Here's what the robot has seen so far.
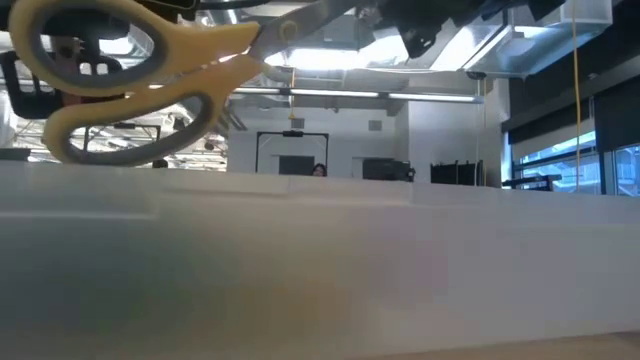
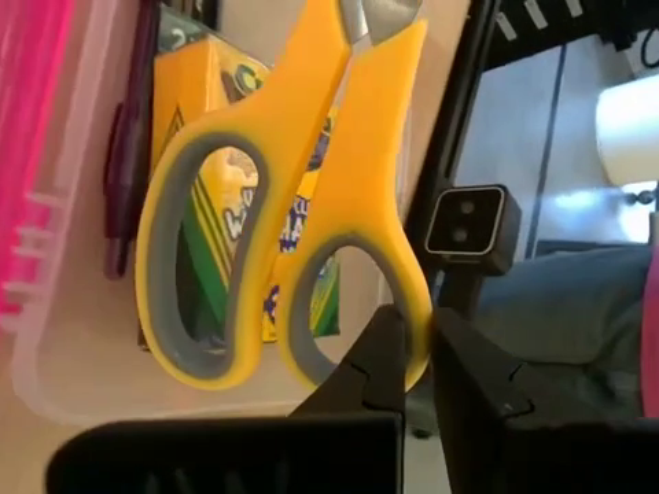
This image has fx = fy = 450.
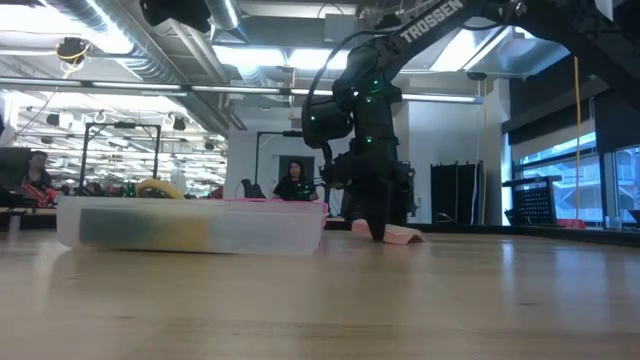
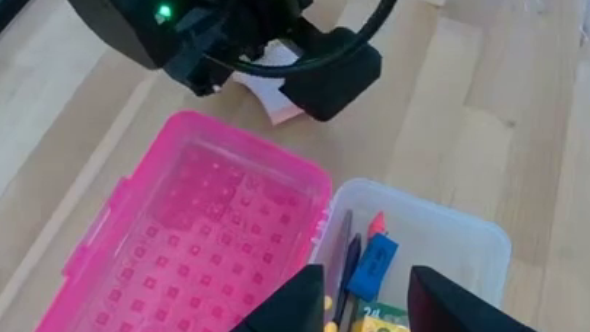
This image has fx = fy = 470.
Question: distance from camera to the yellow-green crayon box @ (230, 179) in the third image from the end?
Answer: The range from the camera to the yellow-green crayon box @ (230, 179) in the third image from the end is 145mm.

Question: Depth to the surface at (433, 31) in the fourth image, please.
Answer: The depth at the surface at (433, 31) in the fourth image is 469mm.

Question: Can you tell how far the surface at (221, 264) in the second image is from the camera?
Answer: The range from the camera to the surface at (221, 264) in the second image is 144mm.

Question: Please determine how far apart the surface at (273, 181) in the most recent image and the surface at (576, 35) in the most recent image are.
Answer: The direct distance between the surface at (273, 181) in the most recent image and the surface at (576, 35) in the most recent image works out to 344mm.

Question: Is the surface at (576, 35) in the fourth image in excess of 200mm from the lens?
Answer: yes

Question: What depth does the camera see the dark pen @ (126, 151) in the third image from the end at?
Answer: Seen from the camera, the dark pen @ (126, 151) in the third image from the end lies at a depth of 153mm.

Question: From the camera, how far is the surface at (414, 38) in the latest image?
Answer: The surface at (414, 38) in the latest image appears at a camera distance of 464mm.

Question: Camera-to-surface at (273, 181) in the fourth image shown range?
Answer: Along the camera's viewing axis, the surface at (273, 181) in the fourth image shown is 381mm out.

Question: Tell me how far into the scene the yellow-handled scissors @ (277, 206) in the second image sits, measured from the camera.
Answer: The camera is separated from the yellow-handled scissors @ (277, 206) in the second image by 101mm.

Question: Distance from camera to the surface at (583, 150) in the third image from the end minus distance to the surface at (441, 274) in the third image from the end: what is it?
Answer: From the camera, the surface at (583, 150) in the third image from the end is more distant than the surface at (441, 274) in the third image from the end by 2512mm.

